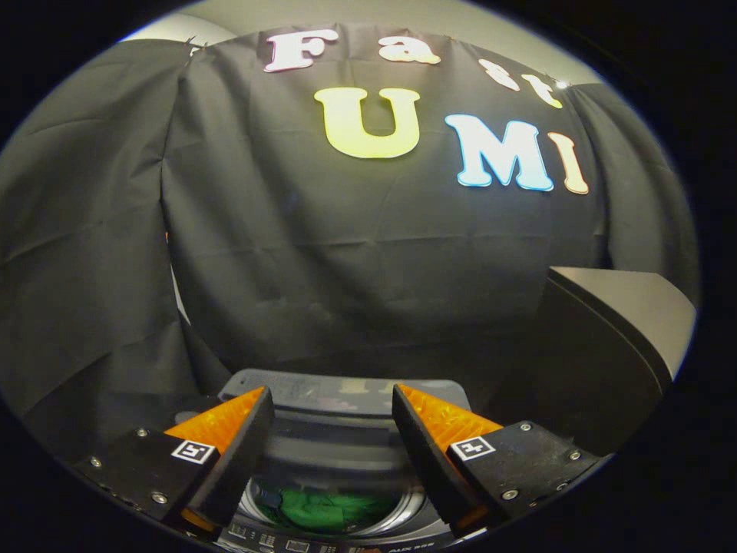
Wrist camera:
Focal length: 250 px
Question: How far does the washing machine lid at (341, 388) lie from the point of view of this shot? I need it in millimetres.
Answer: 321 millimetres

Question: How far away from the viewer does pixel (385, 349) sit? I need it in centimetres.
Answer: 80.4 centimetres

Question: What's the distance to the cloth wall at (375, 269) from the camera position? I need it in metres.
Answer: 0.718 metres

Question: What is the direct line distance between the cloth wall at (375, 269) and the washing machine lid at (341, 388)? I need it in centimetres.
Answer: 45.0 centimetres

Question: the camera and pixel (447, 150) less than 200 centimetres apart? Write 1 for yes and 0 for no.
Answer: 1

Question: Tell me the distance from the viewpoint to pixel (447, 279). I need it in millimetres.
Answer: 755 millimetres

